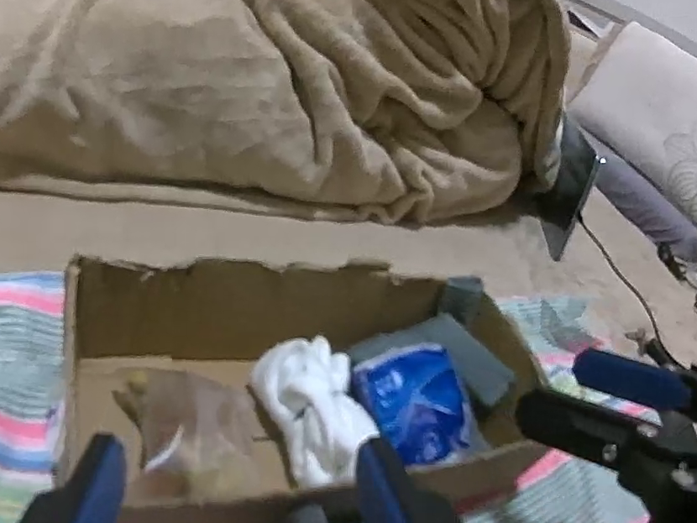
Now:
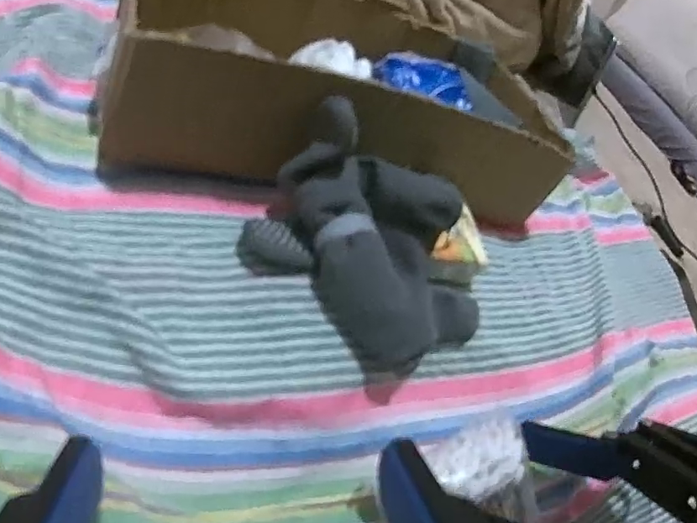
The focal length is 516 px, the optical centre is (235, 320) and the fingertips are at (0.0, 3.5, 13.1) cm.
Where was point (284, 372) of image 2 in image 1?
out of view
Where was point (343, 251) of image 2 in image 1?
out of view
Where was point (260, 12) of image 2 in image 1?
[222, 304]
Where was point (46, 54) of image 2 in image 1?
out of view
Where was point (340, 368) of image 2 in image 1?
out of view
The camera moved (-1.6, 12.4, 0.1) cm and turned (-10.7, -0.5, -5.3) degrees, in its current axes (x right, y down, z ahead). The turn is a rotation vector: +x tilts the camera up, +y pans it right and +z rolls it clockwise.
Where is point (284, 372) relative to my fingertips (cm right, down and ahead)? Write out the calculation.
In image 1: out of view, so can't triangulate
Depth ≈ 19.4 cm
Right of the camera = (x - centre x) × depth / focal length = (284 - 235) × 19.4 / 516 = 1.8 cm
Down from the camera = (y - centre y) × depth / focal length = (372 - 320) × 19.4 / 516 = 2.0 cm
Offset = (right, down, depth) - fingertips = (1.8, 2.0, 19.4) - (0.0, 3.5, 13.1) = (1.8, -1.5, 6.3) cm
Would the fingertips close on that exact spot? no
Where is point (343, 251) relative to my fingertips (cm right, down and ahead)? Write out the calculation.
In image 1: out of view, so can't triangulate
Depth ≈ 19.5 cm
Right of the camera ≈ 4.2 cm
Down from the camera ≈ -2.7 cm
Offset = (right, down, depth) - fingertips = (4.2, -2.7, 19.5) - (0.0, 3.5, 13.1) = (4.2, -6.2, 6.4) cm
Would the fingertips close on that exact spot? no
